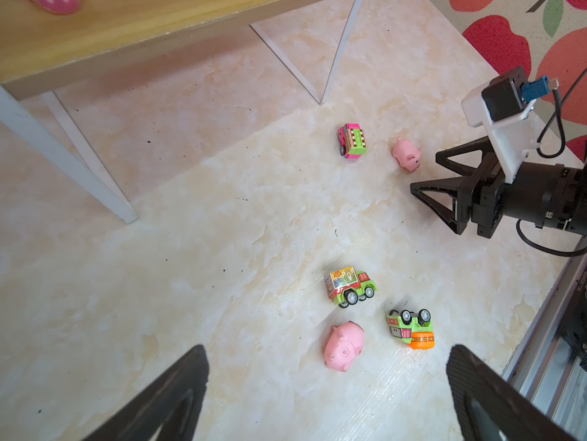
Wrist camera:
### Should an alarm that triggers when the car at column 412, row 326 is right of the gripper in the camera view stay silent?
(a) yes
(b) no
b

### Should the operator aim the camera further left or right to push the car out of the frame sooner?
(a) left
(b) right
a

